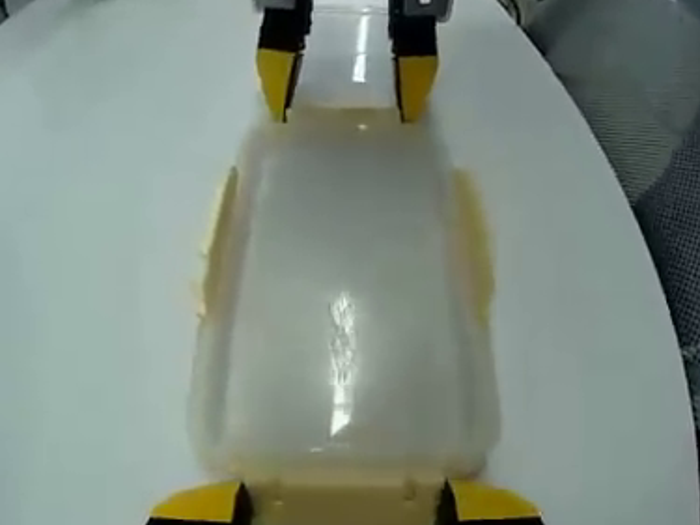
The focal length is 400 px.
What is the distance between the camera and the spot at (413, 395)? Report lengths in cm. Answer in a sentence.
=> Its depth is about 12.7 centimetres.
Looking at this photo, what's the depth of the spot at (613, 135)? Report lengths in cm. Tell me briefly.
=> 26.6 centimetres.
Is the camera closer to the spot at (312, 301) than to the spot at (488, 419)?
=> no
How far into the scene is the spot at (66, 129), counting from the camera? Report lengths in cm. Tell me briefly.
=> Looks like 23.8 centimetres.
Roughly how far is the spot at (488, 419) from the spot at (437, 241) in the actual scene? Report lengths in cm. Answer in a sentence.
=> It comes to 7.6 centimetres.
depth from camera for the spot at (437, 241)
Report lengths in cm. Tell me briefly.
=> Maybe 16.5 centimetres.
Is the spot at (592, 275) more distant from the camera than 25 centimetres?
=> no
